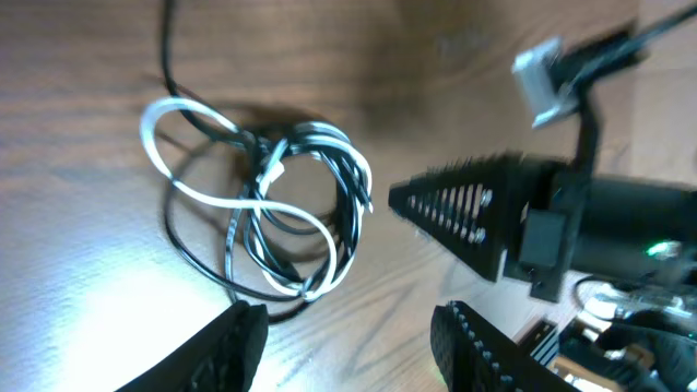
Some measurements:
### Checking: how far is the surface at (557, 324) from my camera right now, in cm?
55.5

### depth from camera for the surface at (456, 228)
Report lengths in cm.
19.6

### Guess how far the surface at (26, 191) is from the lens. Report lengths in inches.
7.1

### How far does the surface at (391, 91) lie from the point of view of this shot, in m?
0.313

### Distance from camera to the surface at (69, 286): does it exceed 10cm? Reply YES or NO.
YES

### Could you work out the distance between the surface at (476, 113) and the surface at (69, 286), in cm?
38.0

